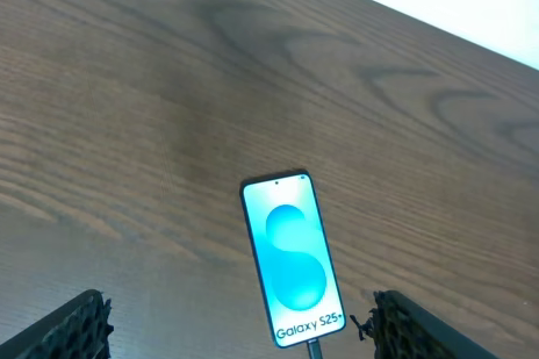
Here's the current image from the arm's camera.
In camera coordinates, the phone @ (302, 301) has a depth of 36 centimeters.
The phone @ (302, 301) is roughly 7 centimeters across.
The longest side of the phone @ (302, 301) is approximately 16 centimeters.
